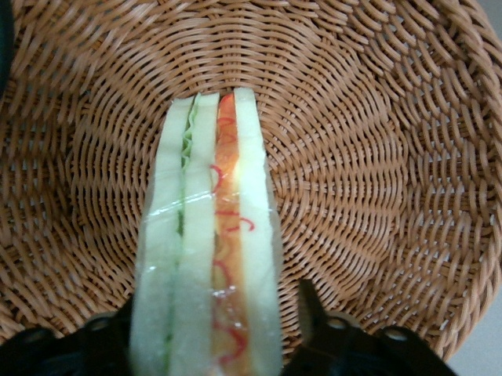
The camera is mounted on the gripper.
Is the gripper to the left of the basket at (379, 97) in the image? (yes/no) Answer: Yes.
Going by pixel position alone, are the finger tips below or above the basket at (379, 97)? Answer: Below.
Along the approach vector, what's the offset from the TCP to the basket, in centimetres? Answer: 4.1
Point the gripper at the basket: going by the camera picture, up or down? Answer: up
